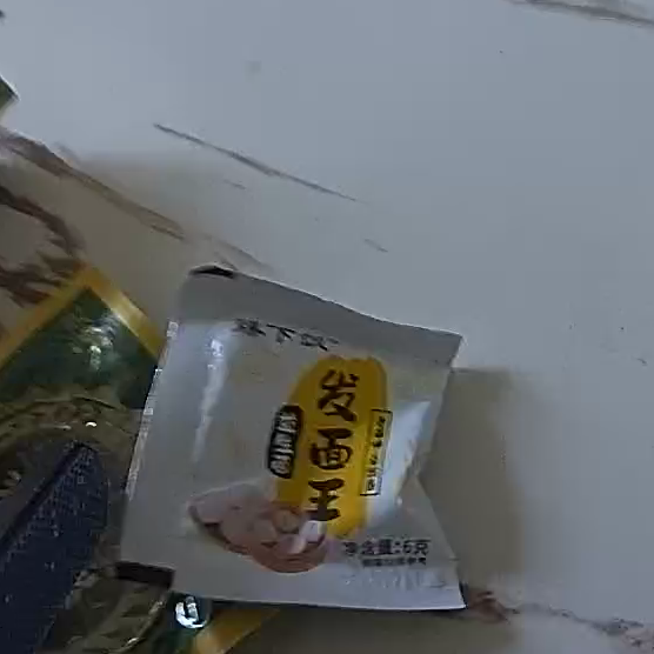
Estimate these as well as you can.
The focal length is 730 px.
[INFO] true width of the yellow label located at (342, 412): 1.8 cm.
